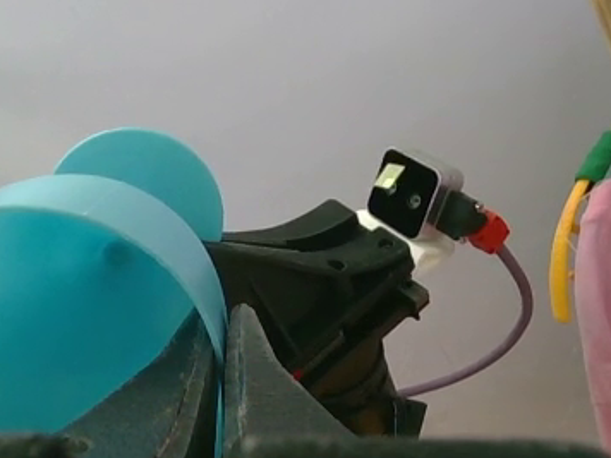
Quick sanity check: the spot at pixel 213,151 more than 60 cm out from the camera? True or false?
True.
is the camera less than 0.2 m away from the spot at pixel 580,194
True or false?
False.
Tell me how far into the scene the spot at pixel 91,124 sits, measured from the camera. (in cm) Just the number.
81.7
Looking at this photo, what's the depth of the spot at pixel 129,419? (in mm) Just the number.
82
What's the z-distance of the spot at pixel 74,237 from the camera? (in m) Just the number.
0.168
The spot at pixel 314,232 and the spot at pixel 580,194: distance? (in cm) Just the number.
24.7
